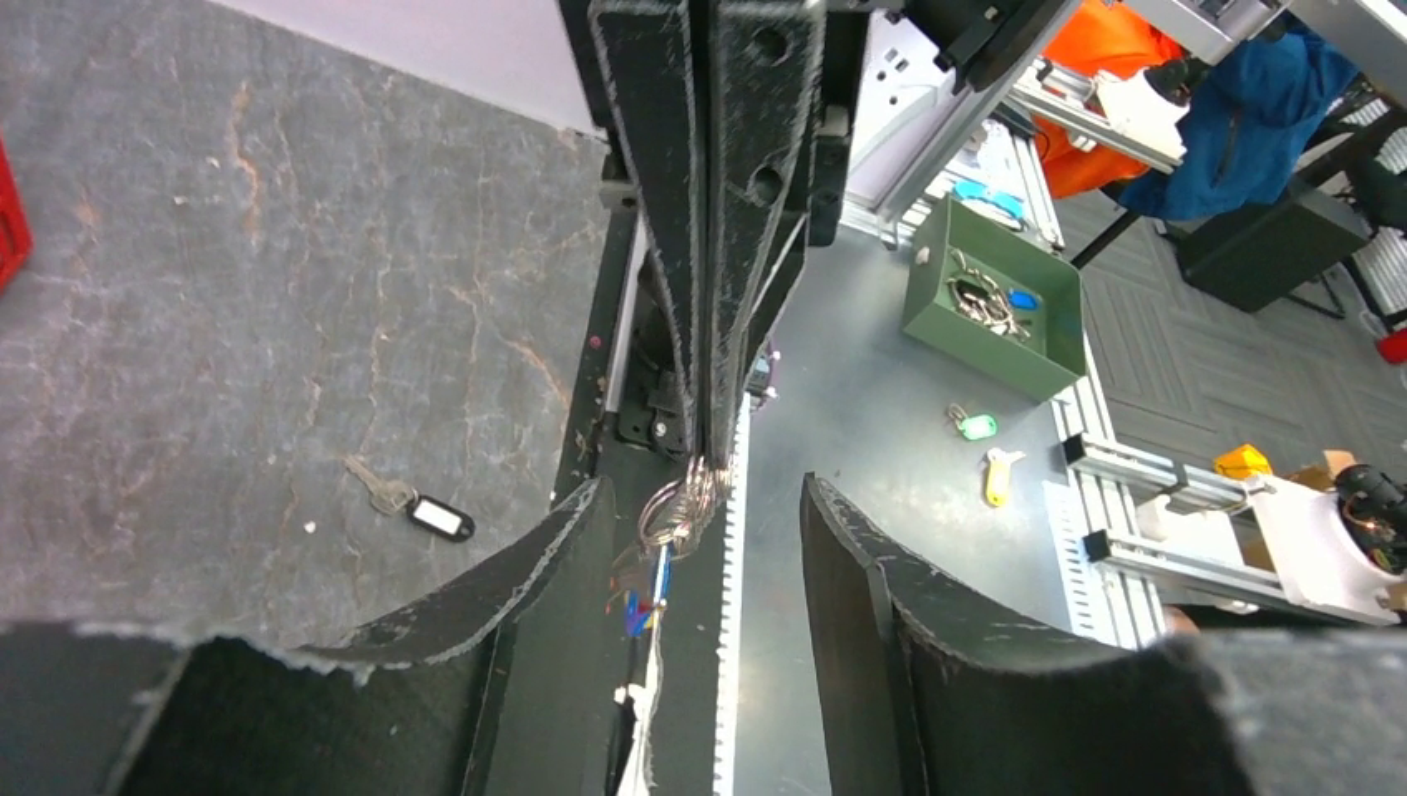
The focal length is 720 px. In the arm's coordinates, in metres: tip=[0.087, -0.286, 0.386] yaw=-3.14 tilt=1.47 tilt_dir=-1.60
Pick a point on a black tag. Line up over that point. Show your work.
Black tag: pixel (432, 513)
Where the gripper would land: (507, 740)
Offset right in the picture: about -0.073 m
Offset up in the picture: about 0.140 m
Picture right, in the arm's axes = (cos(yaw), sin(yaw)) = (cos(-3.14), sin(-3.14)) = (-1.000, -0.002)
Picture up, in the arm's axes = (-sin(yaw), cos(yaw)) = (0.002, -1.000)
Move = offset right * picture right + offset up * picture up = -0.073 * (-1.000, -0.002) + 0.140 * (0.002, -1.000) = (0.073, -0.140) m
New position = tip + move = (0.087, -0.286) + (0.073, -0.140) = (0.160, -0.426) m
Distance to move = sqrt(0.073^2 + (-0.140)^2) = 0.158 m
Lined up already (within 0.02 m)? 0.158 >= 0.02, so no
